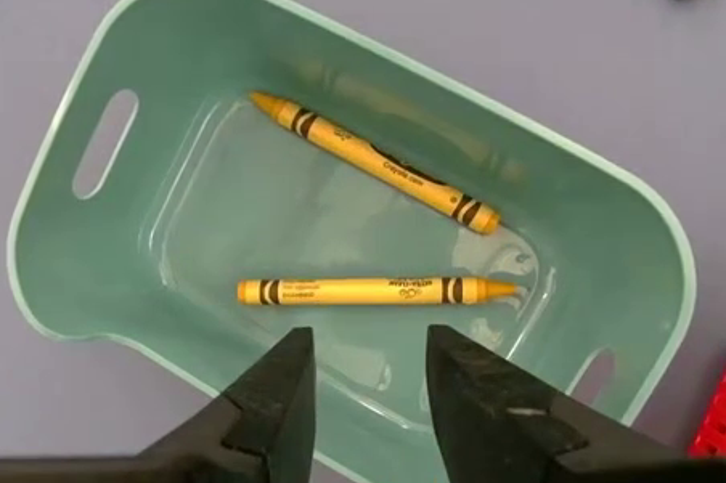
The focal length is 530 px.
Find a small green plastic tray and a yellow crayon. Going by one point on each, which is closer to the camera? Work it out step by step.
Small green plastic tray: pixel (222, 206), depth ≈ 18.9 cm
Yellow crayon: pixel (469, 211), depth ≈ 16.8 cm
Depths: 16.8 < 18.9
Closer: yellow crayon
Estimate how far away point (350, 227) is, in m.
0.182
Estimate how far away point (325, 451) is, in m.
0.154
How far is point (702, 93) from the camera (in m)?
0.164
